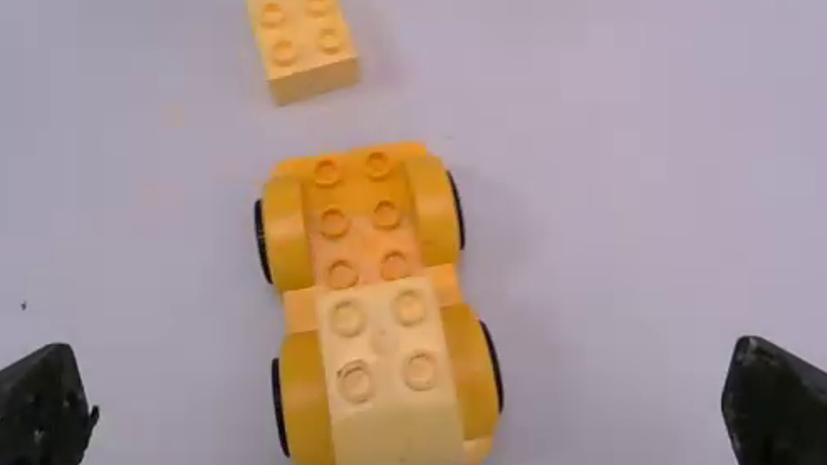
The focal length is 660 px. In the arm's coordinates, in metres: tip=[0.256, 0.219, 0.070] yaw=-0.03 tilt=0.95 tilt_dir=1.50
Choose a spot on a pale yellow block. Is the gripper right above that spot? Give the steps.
Pale yellow block: pixel (391, 383)
Spot straight below the gripper: (390, 422)
Offset right in the image ≈ 0.000 m
Offset up in the image ≈ 0.008 m
Image right, in the arm's axes = (cos(yaw), sin(yaw)) = (cos(-0.03), sin(-0.03)) = (1.000, -0.030)
Image up, in the arm's axes = (-sin(yaw), cos(yaw)) = (0.030, 1.000)
Move = offset right × image right + offset up × image up = 0.000 × (1.000, -0.030) + 0.008 × (0.030, 1.000) = (0.000, 0.008) m
New position = tip + move = (0.256, 0.219) + (0.000, 0.008) = (0.256, 0.227) m
Length of the move = √(0.000² + 0.008²) = 0.008 m
Lined up (within 0.02 m)? 0.008 < 0.02, so yes
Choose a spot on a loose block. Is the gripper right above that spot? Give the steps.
Loose block: pixel (302, 39)
Spot straight below the gripper: (390, 422)
Offset right in the image ≈ -0.031 m
Offset up in the image ≈ 0.122 m
Image right, in the arm's axes = (cos(yaw), sin(yaw)) = (cos(-0.03), sin(-0.03)) = (1.000, -0.030)
Image up, in the arm's axes = (-sin(yaw), cos(yaw)) = (0.030, 1.000)
Move = offset right × image right + offset up × image up = -0.031 × (1.000, -0.030) + 0.122 × (0.030, 1.000) = (-0.027, 0.123) m
New position = tip + move = (0.256, 0.219) + (-0.027, 0.123) = (0.229, 0.342) m
Length of the move = √((-0.027)² + 0.123²) = 0.126 m
Lined up (within 0.02 m)? 0.126 ≥ 0.02, so no
